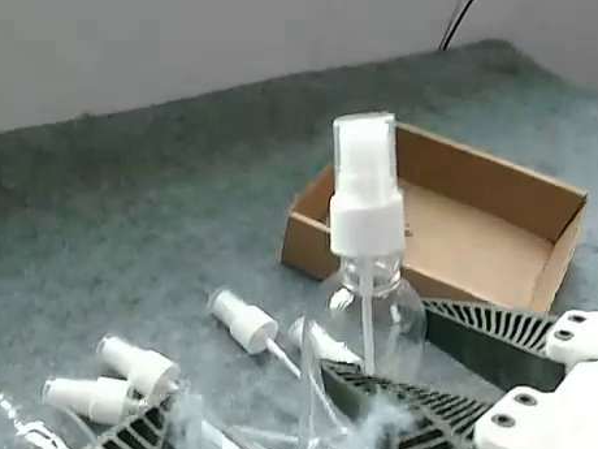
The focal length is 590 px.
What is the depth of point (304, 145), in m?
0.48
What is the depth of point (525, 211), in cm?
41.8
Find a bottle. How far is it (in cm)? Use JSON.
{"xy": [368, 311], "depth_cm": 19.2}
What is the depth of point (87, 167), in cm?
44.1
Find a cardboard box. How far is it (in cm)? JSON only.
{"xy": [492, 225], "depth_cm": 42.4}
